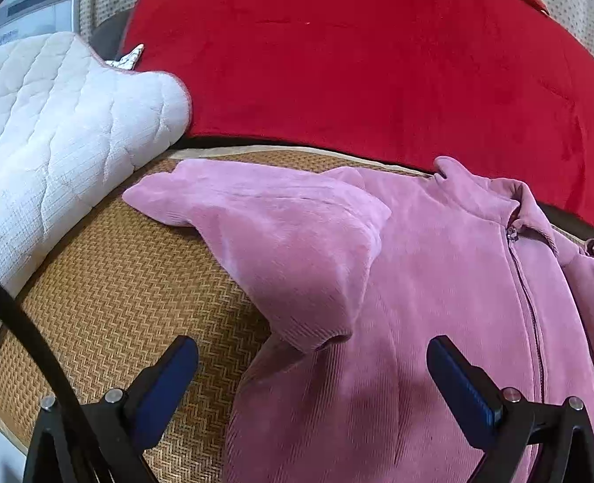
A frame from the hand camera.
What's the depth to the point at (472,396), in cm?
6.2 centimeters
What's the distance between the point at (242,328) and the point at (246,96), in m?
0.392 meters
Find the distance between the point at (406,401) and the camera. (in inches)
5.6 inches
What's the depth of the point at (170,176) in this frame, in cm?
31.4 centimeters
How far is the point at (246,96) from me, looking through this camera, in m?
0.416 meters
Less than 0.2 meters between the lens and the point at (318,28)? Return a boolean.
false
